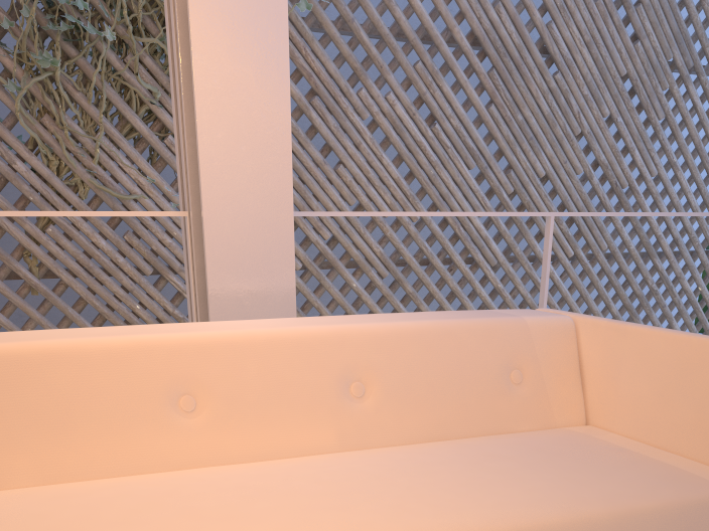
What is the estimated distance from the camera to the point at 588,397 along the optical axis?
3.98ft

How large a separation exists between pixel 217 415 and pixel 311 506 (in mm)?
246

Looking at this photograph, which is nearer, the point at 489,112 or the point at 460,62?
the point at 489,112

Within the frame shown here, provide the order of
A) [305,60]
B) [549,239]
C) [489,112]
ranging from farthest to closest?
[489,112] → [305,60] → [549,239]

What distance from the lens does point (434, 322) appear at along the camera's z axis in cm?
116

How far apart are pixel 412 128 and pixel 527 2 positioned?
2.19ft

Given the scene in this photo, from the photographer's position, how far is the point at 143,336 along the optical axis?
39.9 inches

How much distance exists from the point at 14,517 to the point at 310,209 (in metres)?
2.51

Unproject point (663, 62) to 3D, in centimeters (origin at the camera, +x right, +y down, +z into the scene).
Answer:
(131, -80, 402)

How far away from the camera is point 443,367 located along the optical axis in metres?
1.14

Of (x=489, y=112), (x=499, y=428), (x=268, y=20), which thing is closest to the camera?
(x=499, y=428)

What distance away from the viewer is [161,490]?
855mm

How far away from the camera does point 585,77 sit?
3825mm

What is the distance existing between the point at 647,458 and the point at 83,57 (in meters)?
2.33

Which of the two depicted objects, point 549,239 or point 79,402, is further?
point 549,239

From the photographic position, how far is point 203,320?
148cm

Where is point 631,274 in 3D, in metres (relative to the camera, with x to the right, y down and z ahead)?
(1.28, 0.05, 4.06)

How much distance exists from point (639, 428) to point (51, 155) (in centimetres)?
220

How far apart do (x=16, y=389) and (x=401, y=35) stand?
9.15 ft

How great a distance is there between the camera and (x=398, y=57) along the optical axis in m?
3.39

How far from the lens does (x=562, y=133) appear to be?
378 centimetres

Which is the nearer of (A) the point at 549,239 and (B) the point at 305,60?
(A) the point at 549,239

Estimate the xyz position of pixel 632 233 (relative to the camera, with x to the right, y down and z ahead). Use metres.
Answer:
(1.29, -0.13, 4.12)
